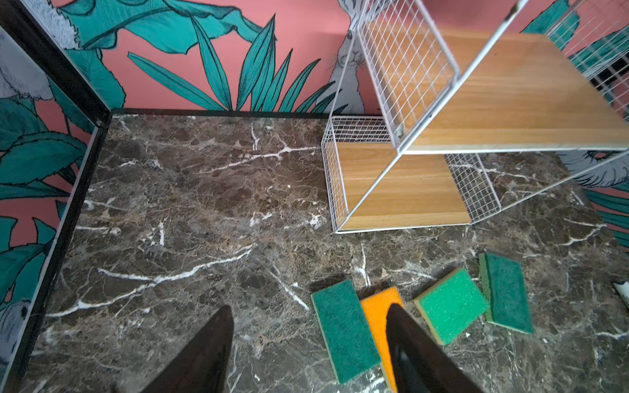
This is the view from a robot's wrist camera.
### If the dark green sponge located at (352, 351) tows the table green sponge located at (453, 303) behind it, which way is the pair heading in the image, left or right?
left

### If tape were laid horizontally from the left edge of the picture, which would it reach using less tape, the table green sponge located at (453, 303) or the dark green sponge located at (352, 351)?
the dark green sponge

